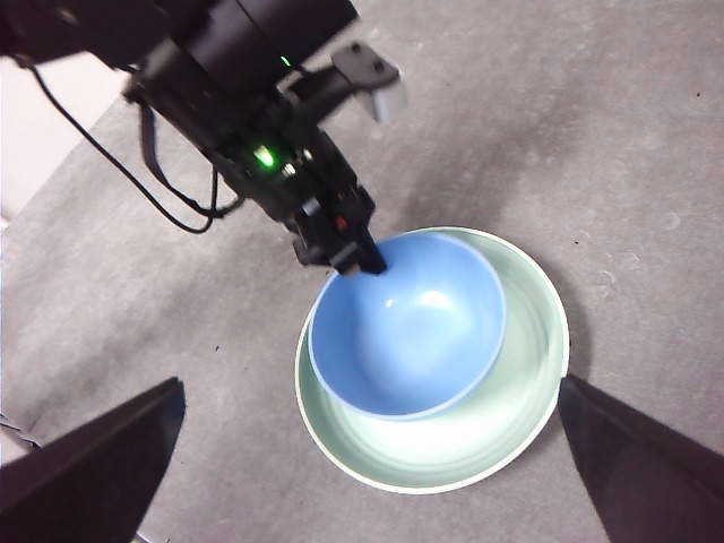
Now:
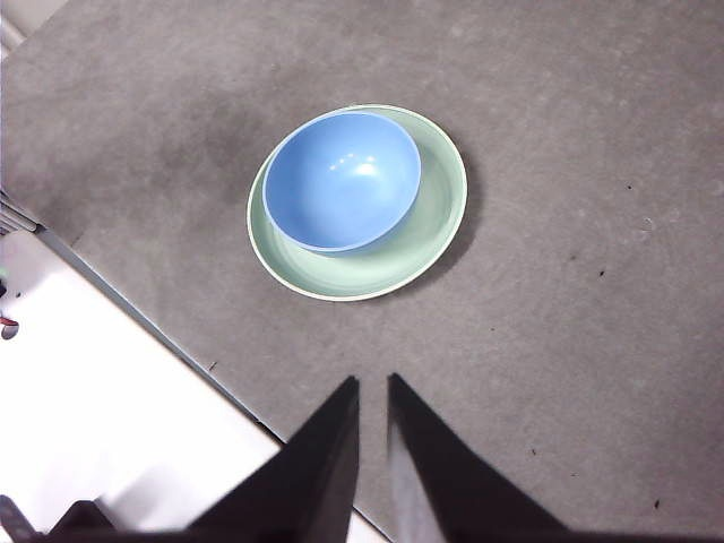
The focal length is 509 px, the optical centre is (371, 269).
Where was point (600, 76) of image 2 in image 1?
[520, 140]
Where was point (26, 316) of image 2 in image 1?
out of view
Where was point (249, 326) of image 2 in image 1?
[200, 488]
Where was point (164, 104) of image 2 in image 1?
[115, 268]
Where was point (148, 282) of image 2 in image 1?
hidden
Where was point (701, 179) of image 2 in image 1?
[652, 215]
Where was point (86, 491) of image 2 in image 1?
out of view
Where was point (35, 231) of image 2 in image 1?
out of view
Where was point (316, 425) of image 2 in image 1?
on the gripper
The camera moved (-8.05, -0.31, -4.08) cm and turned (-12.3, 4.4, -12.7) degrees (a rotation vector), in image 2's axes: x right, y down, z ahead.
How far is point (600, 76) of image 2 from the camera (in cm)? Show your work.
Match in image 1: (520, 140)
Lens distortion: small
Corrected for the turn = (520, 140) rotated by (12.3, -4.4, 12.7) degrees = (526, 55)
Parallax in x = 526 − 600 = -74 px
Pixels from centre = 526 − 371 = 155 px
Depth = (focal length × move right − pixels from centre × move ahead) ÷ parallax = (509 × (-8.05) − 155 × (-4.08)) ÷ (-74) = (-4097.45 − (-632.4)) ÷ (-74) = -3465.05 ÷ (-74) = 46.8 cm
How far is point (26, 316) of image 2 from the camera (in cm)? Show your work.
Match in image 1: out of view, so can't triangulate
Depth ≈ 50.3 cm
